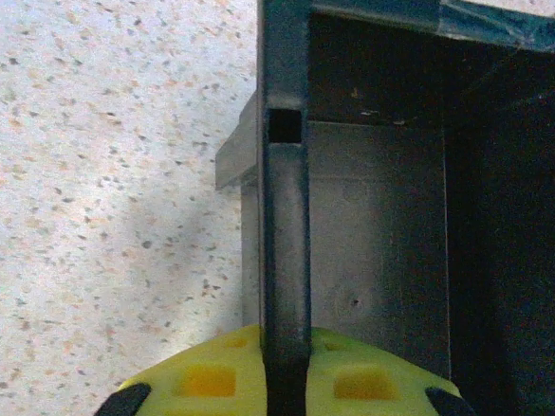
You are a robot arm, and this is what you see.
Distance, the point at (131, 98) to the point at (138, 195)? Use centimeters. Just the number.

4

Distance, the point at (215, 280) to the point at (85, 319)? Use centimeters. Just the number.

5

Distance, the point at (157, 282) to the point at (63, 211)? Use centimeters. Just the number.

4

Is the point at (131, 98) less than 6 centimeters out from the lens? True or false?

False.

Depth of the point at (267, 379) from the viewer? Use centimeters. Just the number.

7

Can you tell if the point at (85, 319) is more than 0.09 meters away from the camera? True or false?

True.

